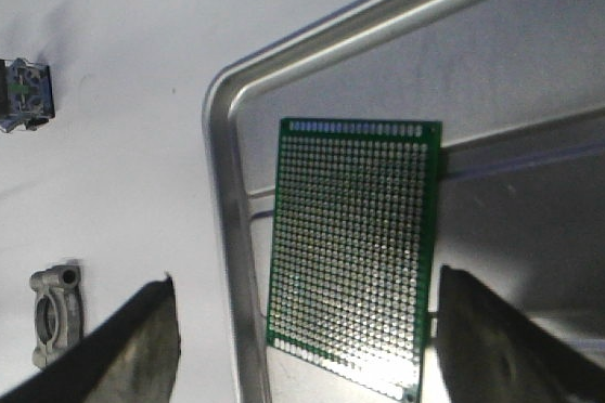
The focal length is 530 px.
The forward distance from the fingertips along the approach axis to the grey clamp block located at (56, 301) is 139 mm.
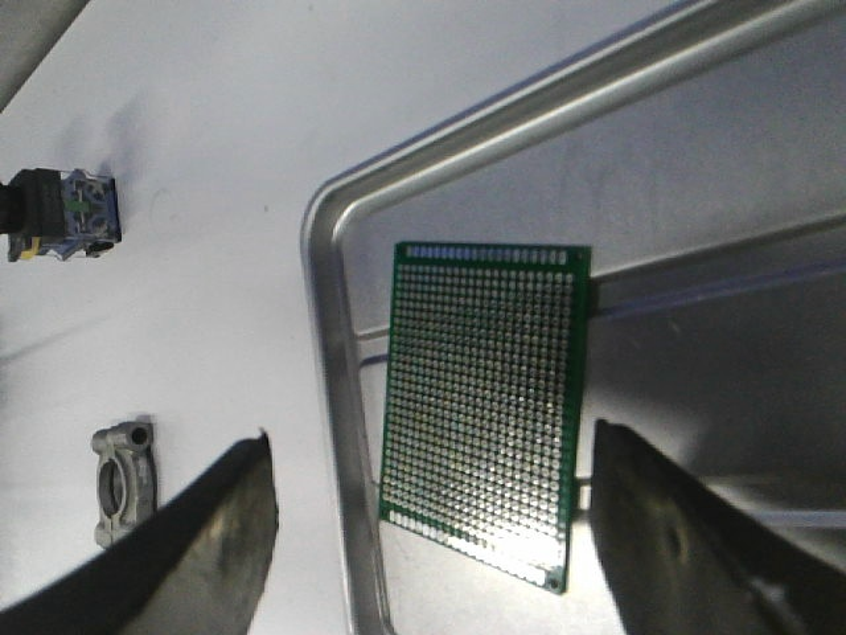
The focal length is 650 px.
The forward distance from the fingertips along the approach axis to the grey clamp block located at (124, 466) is 138 mm.
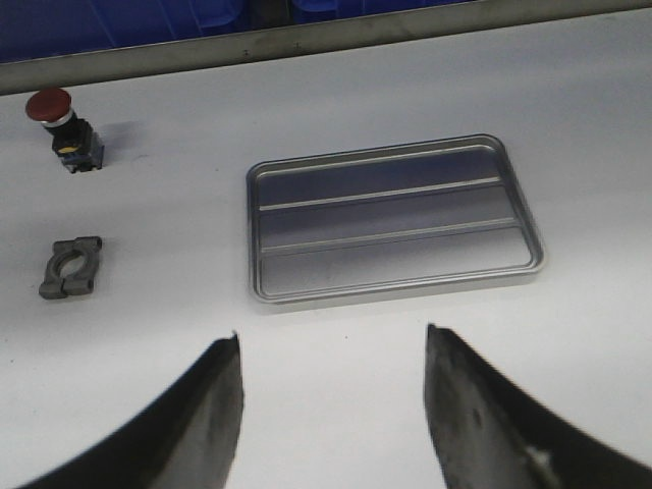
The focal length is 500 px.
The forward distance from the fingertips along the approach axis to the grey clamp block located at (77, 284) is 264 mm.
